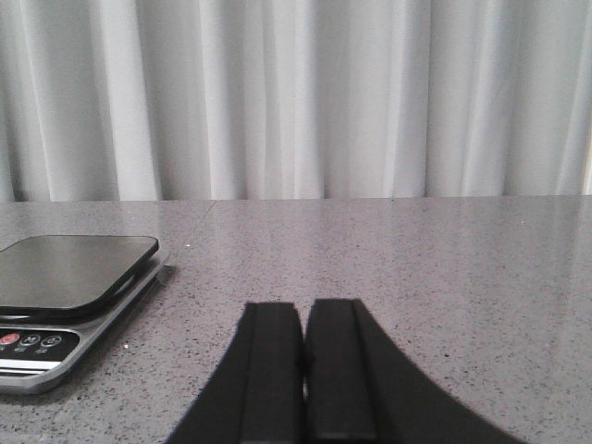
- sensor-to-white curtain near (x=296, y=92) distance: 69cm.
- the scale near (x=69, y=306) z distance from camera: 33cm.
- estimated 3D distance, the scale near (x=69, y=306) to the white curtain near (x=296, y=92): 47cm.
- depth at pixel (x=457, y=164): 72cm.
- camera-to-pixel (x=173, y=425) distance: 26cm.
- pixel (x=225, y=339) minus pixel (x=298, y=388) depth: 26cm.
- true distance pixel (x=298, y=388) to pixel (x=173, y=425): 22cm.
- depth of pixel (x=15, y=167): 76cm.
